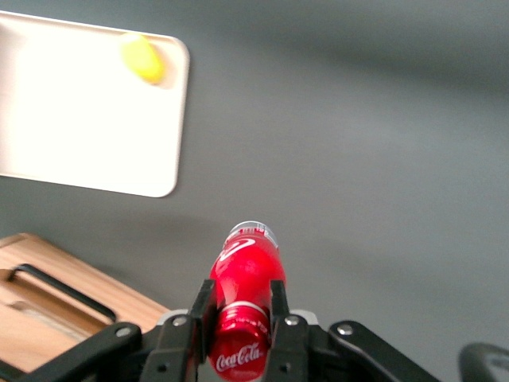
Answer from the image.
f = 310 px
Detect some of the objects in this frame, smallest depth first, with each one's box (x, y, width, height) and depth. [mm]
- wooden box: [0, 233, 169, 139]; 414 mm
- yellow lemon: [121, 33, 44, 51]; 458 mm
- white tray: [0, 11, 189, 186]; 519 mm

